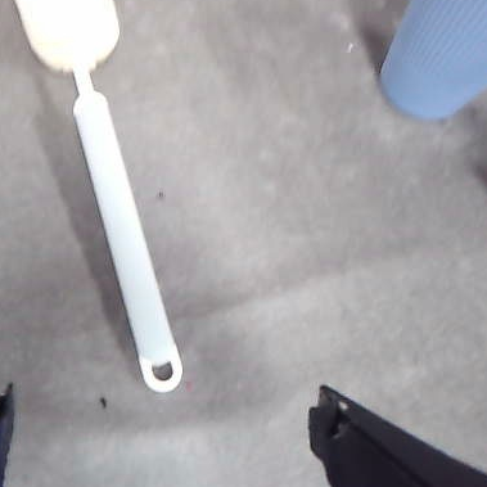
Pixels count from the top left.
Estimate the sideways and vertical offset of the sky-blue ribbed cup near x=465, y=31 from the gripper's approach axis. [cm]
The alignment correction needed for the sky-blue ribbed cup near x=465, y=31 in the gripper's own frame is 14.9cm right and 9.0cm up.
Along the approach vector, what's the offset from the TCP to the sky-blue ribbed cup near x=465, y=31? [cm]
Around 20.1cm to go.
